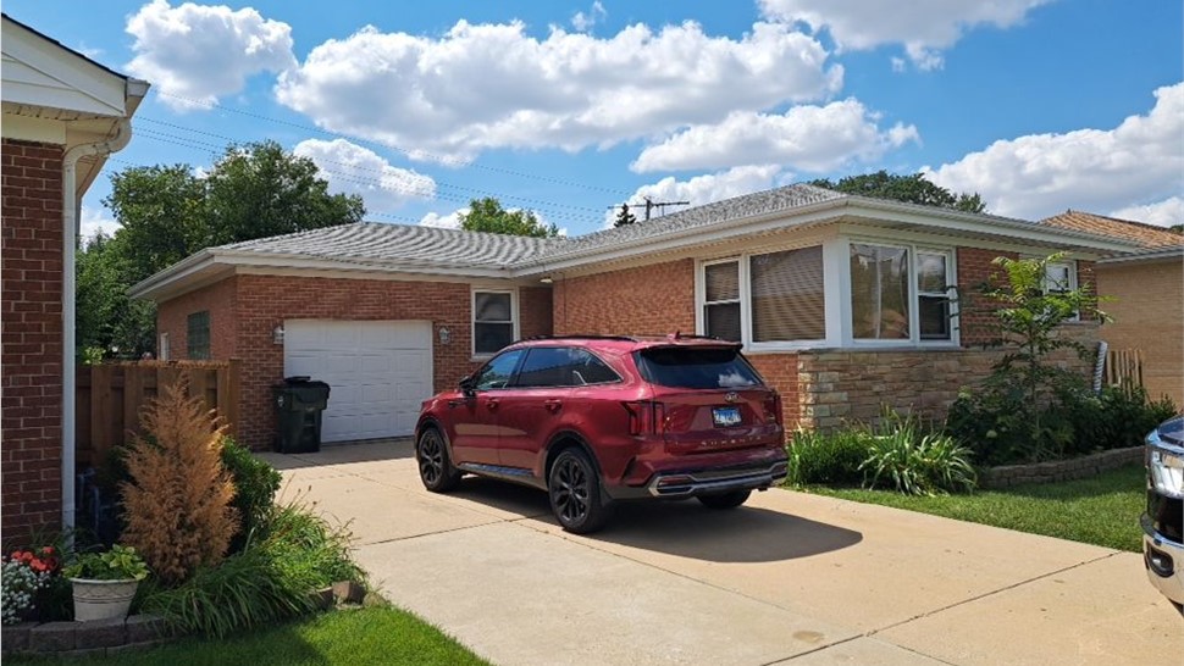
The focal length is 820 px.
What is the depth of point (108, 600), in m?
4.426
